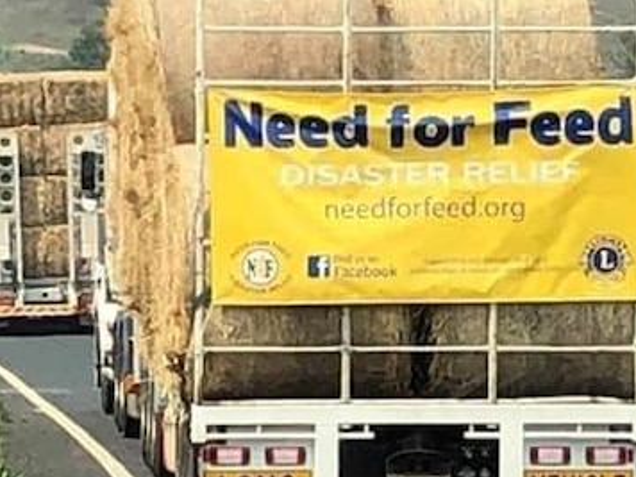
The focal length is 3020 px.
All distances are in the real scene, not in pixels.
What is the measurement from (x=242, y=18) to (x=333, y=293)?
1553 mm

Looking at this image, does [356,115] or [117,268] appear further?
[117,268]

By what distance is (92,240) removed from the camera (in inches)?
1431

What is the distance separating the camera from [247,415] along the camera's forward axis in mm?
14539

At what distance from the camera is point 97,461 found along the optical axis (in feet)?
70.8

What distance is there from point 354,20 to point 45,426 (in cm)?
1020

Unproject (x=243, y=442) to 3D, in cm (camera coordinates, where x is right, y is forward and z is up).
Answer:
(-36, 1460, -98)

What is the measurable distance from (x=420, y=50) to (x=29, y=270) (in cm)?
2577

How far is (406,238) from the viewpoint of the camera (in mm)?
14653

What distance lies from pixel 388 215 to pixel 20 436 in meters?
9.48

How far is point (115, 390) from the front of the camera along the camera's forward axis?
2450 cm

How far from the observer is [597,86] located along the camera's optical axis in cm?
1482

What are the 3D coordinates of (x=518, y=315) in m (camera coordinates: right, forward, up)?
(0.98, 14.81, -0.37)

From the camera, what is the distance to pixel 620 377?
14830 millimetres

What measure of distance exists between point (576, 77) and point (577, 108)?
0.61 meters

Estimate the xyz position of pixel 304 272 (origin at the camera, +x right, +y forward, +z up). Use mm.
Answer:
(-65, 14553, -163)

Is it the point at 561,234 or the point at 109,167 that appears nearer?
the point at 561,234

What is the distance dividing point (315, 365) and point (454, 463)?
833 millimetres

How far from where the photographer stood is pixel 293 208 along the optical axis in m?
14.6

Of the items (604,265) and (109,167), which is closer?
(604,265)

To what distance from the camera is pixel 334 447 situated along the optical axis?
14.6 metres
